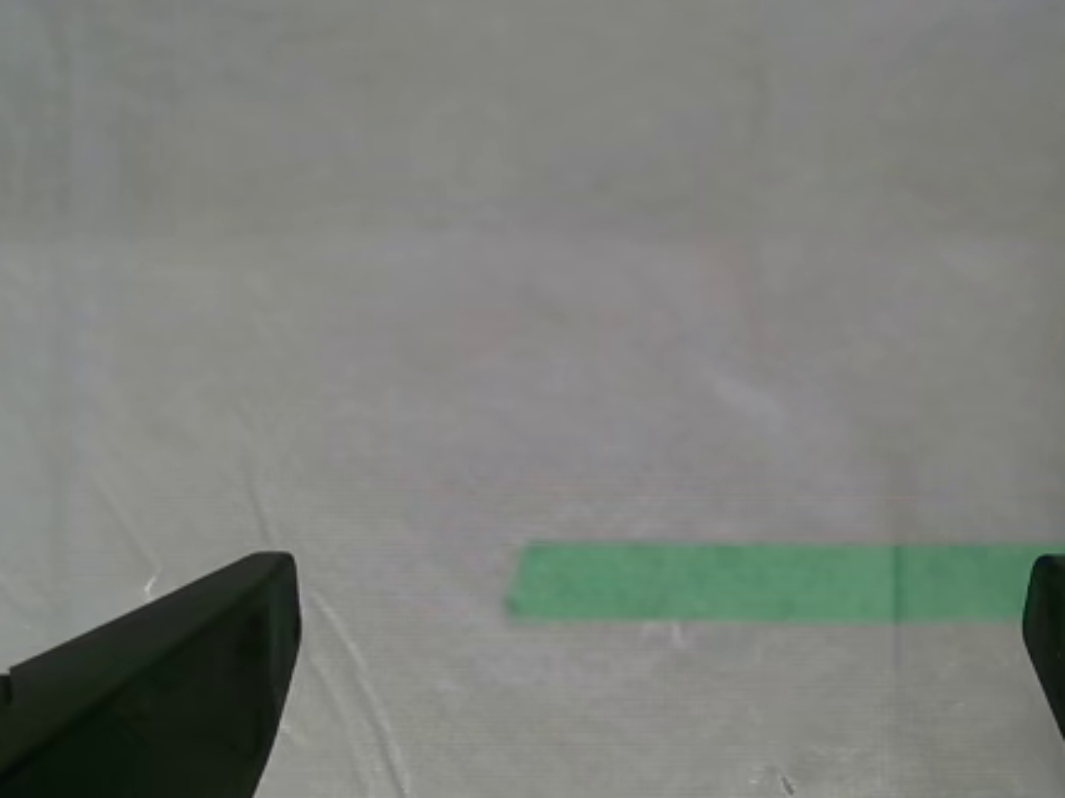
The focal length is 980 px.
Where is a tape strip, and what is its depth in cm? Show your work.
Position in the image: (567, 582)
Endpoints: (857, 620), (858, 547)
Apparent size = √((858 − 857)² + (620 − 547)²) = 73 px
Physical size ≈ 1.8 cm
Distance = focal length × physical size / apparent size = 980 × 1.8 / 73 = 24.2 cm
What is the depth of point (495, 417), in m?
0.24
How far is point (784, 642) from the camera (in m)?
0.24
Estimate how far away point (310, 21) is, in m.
0.24
